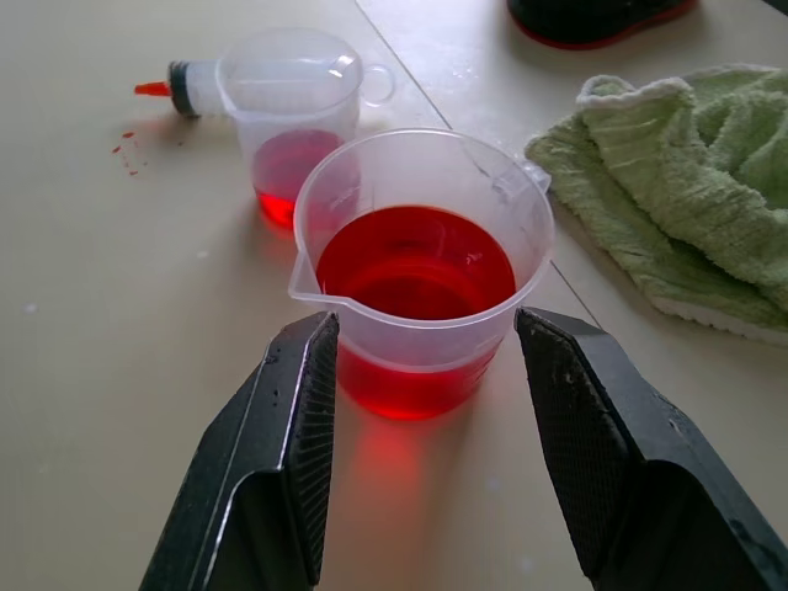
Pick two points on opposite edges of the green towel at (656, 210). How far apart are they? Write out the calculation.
Real span ≈ 13.4 cm
Edges: (656, 83), (656, 307)
Apparent span = 307 - 83 = 224 px
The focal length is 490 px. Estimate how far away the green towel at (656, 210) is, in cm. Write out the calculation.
Distance = focal length × real span / apparent span = 490 × 13.4 / 224 = 29.3 cm
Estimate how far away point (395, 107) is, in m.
0.382
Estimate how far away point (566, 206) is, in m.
0.327
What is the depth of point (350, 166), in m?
0.201
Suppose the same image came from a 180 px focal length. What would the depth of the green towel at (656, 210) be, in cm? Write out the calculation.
Distance = focal length × real span / apparent span = 180 × 13.4 / 224 = 10.8 cm
